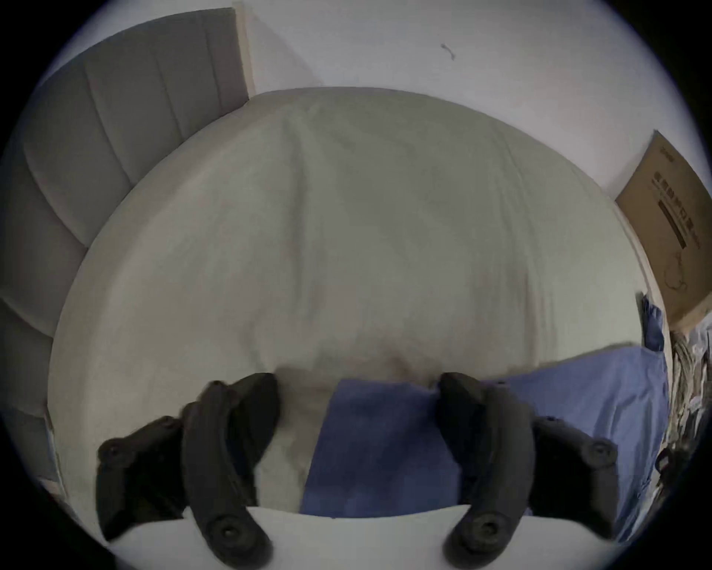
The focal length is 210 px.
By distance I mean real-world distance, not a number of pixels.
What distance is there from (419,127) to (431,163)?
125mm

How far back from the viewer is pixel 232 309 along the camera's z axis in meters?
0.106

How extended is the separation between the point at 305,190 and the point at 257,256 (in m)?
0.070

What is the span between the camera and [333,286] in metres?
0.115

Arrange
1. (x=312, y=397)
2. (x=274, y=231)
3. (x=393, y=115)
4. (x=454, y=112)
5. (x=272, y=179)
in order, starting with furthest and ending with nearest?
1. (x=454, y=112)
2. (x=393, y=115)
3. (x=272, y=179)
4. (x=274, y=231)
5. (x=312, y=397)

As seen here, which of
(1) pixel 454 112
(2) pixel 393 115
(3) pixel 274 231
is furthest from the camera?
(1) pixel 454 112

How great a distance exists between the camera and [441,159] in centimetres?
19.6

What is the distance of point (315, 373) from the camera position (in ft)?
0.303

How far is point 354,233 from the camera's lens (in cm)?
13.4

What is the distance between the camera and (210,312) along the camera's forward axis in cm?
10.4

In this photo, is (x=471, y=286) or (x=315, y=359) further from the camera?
(x=471, y=286)

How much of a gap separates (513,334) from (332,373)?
10.8 cm

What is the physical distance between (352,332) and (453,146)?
0.270m

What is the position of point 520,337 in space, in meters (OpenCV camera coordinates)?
(0.101, 0.032, 0.102)

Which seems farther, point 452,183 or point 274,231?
point 452,183

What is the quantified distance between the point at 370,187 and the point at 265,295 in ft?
0.380

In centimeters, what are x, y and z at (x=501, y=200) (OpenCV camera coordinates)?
(14.5, -8.6, 16.8)

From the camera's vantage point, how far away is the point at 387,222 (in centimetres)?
14.0

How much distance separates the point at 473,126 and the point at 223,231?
45.9 centimetres

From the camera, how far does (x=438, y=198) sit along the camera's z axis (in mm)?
158

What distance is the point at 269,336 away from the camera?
100 millimetres

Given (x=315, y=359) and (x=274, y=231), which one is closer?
(x=315, y=359)

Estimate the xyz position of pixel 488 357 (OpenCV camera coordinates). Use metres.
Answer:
(0.072, 0.039, 0.097)
